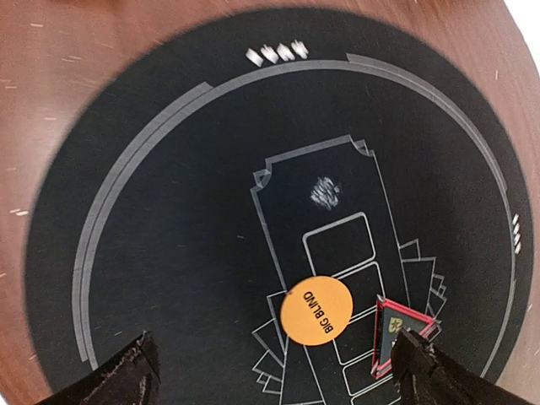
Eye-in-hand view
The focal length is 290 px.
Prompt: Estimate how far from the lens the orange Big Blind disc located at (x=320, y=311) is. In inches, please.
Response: Depth: 6.8 inches.

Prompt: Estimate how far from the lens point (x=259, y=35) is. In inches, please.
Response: Depth: 6.7 inches.

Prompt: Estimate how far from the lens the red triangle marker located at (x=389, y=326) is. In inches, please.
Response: Depth: 7.2 inches.

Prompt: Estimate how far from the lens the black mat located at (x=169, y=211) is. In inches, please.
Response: Depth: 6.3 inches.

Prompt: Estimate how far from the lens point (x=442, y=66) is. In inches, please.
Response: Depth: 8.0 inches.

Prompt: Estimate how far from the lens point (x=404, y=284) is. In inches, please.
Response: Depth: 7.5 inches.

